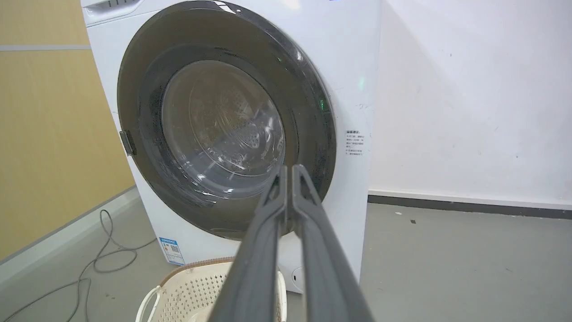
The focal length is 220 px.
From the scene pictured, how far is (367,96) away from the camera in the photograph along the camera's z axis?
0.35m

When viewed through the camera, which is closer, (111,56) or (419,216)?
(111,56)

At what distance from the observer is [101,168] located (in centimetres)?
99.8

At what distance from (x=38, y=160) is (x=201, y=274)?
0.81 m

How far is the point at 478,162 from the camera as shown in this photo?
2.611 ft

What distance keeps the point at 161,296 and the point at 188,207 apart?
0.693 feet

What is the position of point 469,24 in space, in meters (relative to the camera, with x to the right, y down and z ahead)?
(0.567, -0.425, 0.651)

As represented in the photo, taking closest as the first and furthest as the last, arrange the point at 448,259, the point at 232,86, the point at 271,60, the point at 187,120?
1. the point at 271,60
2. the point at 232,86
3. the point at 187,120
4. the point at 448,259

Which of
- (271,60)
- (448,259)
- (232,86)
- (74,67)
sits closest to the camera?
(271,60)

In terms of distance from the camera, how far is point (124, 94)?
1.496ft

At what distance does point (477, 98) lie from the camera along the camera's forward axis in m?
0.72

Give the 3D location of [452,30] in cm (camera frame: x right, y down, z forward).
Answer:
(52.5, -41.2, 66.9)

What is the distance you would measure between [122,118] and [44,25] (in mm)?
727

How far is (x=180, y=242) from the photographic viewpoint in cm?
65.7

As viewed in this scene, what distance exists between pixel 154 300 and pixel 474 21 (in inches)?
50.20

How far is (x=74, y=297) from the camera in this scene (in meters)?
0.66

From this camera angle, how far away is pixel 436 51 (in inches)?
27.70

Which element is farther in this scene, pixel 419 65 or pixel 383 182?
pixel 383 182

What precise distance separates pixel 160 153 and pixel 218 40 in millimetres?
311

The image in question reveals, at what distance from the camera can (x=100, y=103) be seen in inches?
38.11

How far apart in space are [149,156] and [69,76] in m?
0.73

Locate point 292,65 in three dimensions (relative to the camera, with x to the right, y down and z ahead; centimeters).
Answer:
(1.0, -14.1, 32.3)

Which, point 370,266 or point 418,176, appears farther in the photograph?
point 418,176
